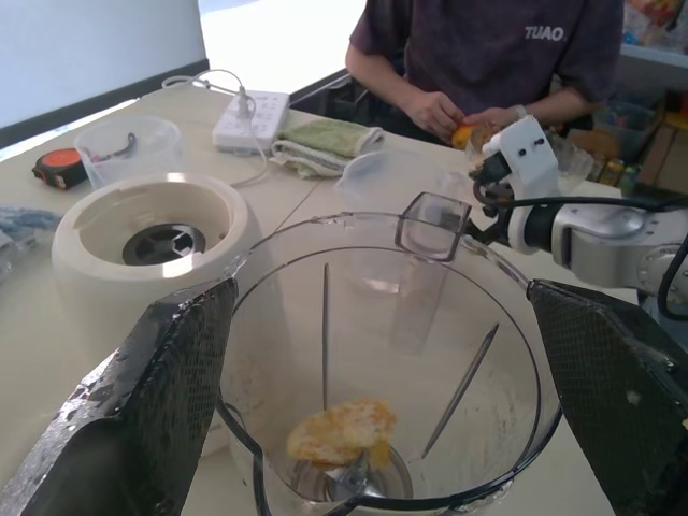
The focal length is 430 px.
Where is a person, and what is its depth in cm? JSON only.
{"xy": [484, 53], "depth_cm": 89.0}
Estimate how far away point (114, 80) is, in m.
0.838
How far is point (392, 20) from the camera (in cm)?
93.5
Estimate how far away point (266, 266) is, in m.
0.193
